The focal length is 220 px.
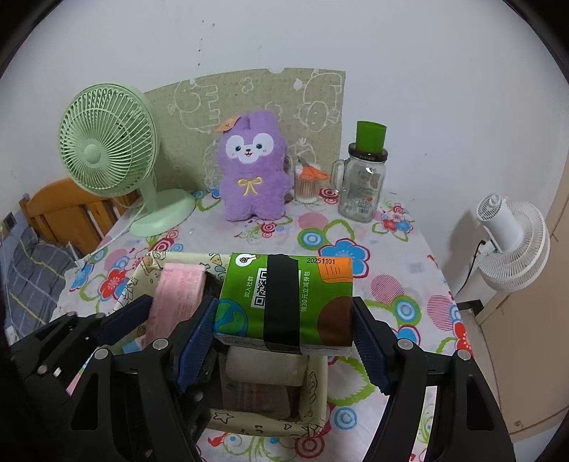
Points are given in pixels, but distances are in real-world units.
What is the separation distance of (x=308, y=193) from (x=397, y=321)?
302 mm

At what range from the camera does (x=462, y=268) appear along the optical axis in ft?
2.27

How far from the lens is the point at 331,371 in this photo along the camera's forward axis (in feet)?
0.69

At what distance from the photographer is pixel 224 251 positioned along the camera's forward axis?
359 millimetres

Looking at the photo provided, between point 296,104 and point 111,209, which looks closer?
point 296,104

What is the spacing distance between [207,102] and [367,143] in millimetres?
342

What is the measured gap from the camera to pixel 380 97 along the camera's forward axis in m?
0.36

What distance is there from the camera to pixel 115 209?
0.58m

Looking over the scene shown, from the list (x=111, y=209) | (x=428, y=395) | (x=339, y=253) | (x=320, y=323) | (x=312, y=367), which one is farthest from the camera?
(x=111, y=209)

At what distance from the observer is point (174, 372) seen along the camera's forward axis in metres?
0.06

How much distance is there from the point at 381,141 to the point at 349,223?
0.546 feet

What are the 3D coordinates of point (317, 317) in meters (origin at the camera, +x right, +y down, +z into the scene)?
(0.017, 0.036, 0.101)

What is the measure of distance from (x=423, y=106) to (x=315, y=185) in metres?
0.33

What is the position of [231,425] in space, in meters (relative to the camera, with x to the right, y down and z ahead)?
(-0.032, 0.113, 0.098)

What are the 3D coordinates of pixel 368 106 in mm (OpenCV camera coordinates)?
(184, -294, 376)

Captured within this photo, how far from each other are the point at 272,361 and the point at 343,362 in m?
0.11

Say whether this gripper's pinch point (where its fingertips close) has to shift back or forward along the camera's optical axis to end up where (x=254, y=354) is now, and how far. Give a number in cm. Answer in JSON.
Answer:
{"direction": "forward", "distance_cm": 2.6}

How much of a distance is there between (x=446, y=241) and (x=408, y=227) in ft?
1.23

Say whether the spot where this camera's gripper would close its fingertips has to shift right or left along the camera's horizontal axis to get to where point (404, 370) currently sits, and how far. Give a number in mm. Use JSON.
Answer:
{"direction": "right", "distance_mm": 40}

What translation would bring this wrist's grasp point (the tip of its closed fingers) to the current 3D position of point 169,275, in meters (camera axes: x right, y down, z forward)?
(-0.090, -0.011, 0.025)

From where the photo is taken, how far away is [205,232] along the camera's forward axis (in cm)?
39.9

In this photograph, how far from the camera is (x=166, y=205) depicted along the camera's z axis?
437 millimetres

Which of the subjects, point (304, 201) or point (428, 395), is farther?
point (304, 201)

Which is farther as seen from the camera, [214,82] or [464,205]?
[464,205]

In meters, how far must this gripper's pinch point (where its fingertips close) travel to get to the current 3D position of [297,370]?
0.06

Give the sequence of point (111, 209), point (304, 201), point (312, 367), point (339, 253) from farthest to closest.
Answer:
point (111, 209)
point (304, 201)
point (339, 253)
point (312, 367)

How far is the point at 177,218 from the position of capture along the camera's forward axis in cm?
42.1
